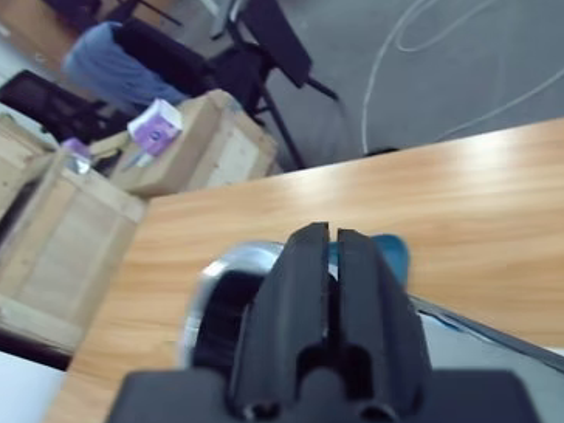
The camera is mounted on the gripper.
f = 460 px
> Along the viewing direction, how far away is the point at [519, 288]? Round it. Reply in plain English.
Seen from the camera, the point at [519, 288] lies at a depth of 40 cm.
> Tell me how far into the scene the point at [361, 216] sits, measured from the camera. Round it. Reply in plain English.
Along the camera's viewing axis, the point at [361, 216] is 58 cm out.
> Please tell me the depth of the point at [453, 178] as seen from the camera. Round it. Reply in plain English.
The estimated depth of the point at [453, 178] from the camera is 52 cm.
